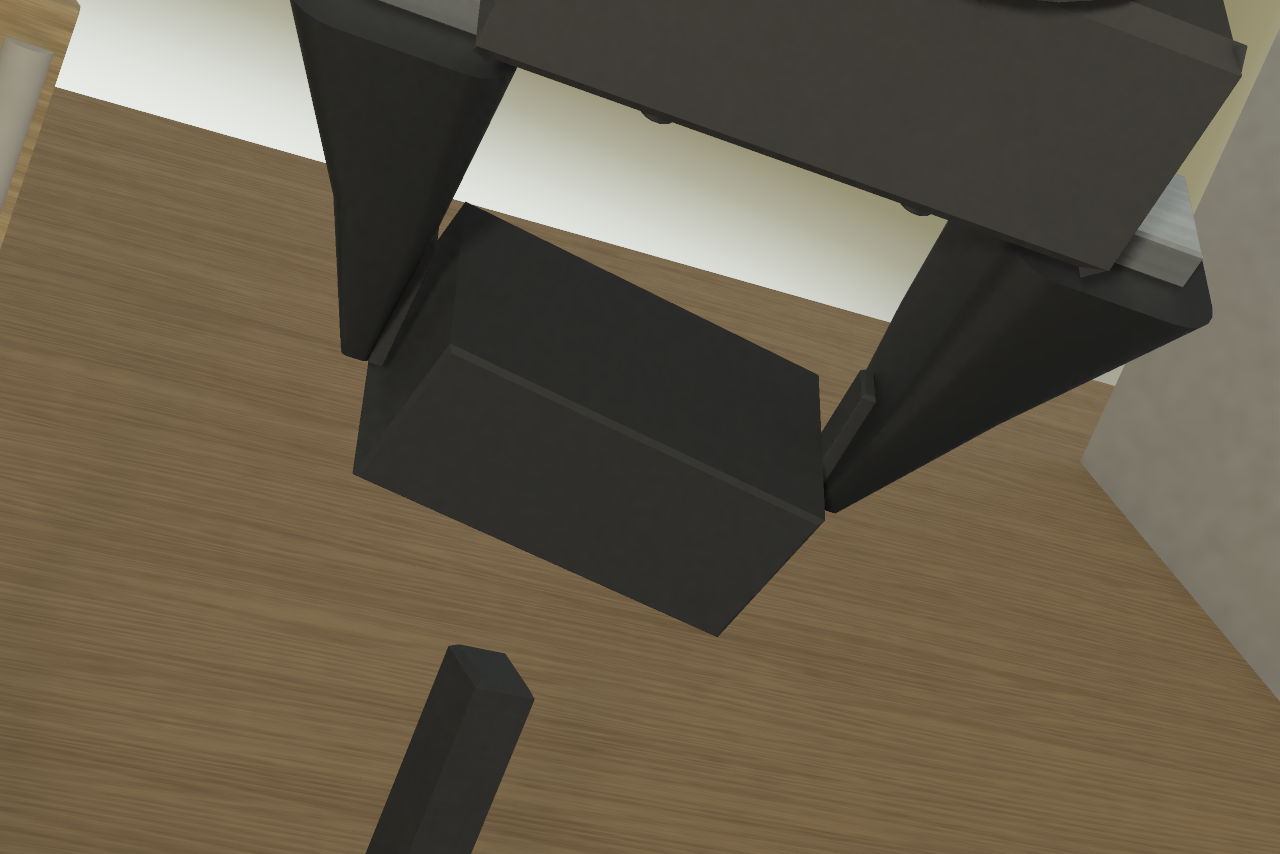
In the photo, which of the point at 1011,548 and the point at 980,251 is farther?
the point at 1011,548

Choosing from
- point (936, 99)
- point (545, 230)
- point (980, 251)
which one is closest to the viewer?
point (936, 99)

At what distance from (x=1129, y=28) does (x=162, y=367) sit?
3495 mm

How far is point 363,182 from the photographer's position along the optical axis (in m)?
0.34

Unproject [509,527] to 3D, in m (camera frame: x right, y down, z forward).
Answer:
(-0.018, 0.014, 0.377)

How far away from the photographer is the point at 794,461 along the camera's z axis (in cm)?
38.1

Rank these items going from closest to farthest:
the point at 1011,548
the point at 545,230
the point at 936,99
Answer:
the point at 936,99
the point at 1011,548
the point at 545,230

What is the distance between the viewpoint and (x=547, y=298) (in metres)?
0.38

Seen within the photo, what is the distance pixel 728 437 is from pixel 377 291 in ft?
0.17

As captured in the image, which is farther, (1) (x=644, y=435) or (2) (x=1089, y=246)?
(1) (x=644, y=435)

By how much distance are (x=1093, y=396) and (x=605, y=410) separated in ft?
18.32

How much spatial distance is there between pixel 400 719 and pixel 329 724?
104 mm

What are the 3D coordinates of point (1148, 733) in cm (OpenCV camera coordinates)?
(71.1, 42.9, 389.6)

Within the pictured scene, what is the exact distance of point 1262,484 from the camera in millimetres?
4558

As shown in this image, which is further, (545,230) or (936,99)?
(545,230)

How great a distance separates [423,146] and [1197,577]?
4.45 metres

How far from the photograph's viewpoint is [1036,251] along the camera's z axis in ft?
1.11

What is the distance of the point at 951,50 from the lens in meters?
0.32

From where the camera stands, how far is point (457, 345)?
357mm

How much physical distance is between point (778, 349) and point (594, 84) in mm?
4867

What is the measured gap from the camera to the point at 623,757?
310.1 centimetres

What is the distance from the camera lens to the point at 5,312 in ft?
12.15

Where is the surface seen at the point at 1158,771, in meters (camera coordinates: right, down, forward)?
(0.700, 0.465, 3.760)
